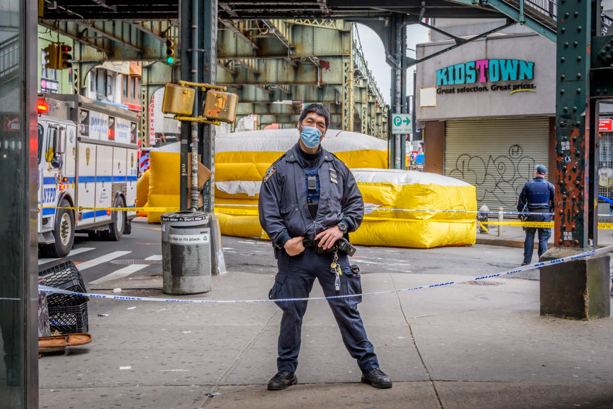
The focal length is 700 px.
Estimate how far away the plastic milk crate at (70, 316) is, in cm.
650.4
